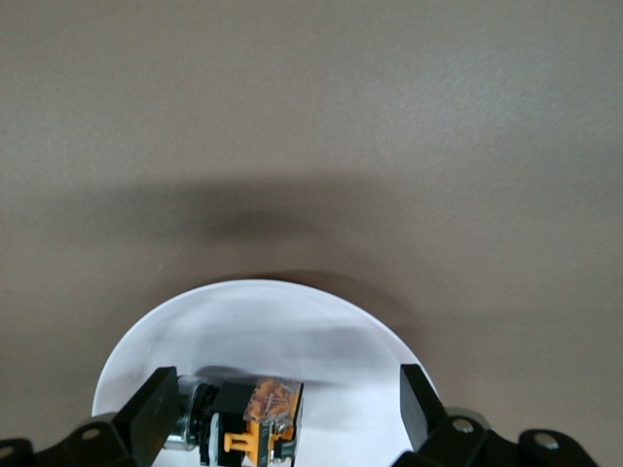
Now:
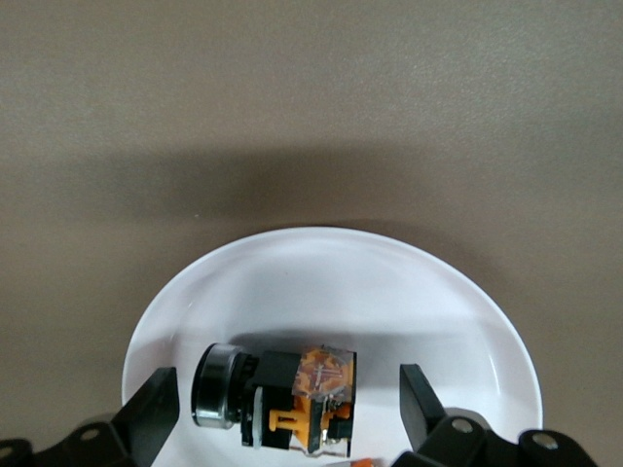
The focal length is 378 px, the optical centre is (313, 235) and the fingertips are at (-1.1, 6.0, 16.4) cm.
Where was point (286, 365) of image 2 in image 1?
[242, 394]
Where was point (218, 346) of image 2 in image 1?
[184, 378]
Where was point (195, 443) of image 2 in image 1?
[159, 464]
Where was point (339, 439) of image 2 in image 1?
[284, 458]
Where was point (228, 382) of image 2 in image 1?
[190, 409]
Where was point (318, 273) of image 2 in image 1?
[269, 316]
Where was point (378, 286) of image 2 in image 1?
[319, 329]
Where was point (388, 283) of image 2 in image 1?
[328, 328]
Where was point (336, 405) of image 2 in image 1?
[281, 428]
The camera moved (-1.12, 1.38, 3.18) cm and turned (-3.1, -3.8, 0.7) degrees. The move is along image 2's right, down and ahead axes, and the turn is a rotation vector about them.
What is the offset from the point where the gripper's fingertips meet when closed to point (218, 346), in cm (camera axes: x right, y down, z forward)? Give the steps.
In image 1: (184, 378)
Lens distortion: small
Without the rotation = (184, 378) rotated by (3.1, 3.8, -0.7) degrees = (215, 354)
Disparity in y = 354 − 346 = 8 px, too small to triangulate
Depth by eye ≈ 16.5 cm
Right of the camera = (x − centre x) × depth / focal length = (218 − 313) × 16.5 / 378 = -4.1 cm
Down from the camera = (y − centre y) × depth / focal length = (346 − 235) × 16.5 / 378 = 4.8 cm
From the fingertips = (right, down, depth) − fingertips = (-4.1, 4.8, 16.5) − (-1.1, 6.0, 16.4) = (-3.0, -1.2, 0.1) cm
If I closed now, would that point be between the fingertips? maybe
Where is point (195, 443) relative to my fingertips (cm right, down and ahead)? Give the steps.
In image 1: (159, 464)
Lens distortion: small
Without the rotation = (159, 464) rotated by (3.1, 3.8, -0.7) degrees = (194, 434)
Disparity in y = 434 − 443 = -9 px, too small to triangulate
Depth by eye ≈ 18.9 cm
Right of the camera = (x − centre x) × depth / focal length = (195 − 313) × 18.9 / 378 = -5.9 cm
Down from the camera = (y − centre y) × depth / focal length = (443 − 235) × 18.9 / 378 = 10.4 cm
From the fingertips = (right, down, depth) − fingertips = (-5.9, 10.4, 18.9) − (-1.1, 6.0, 16.4) = (-4.8, 4.4, 2.5) cm
If I closed now, would that point be between the fingertips? no
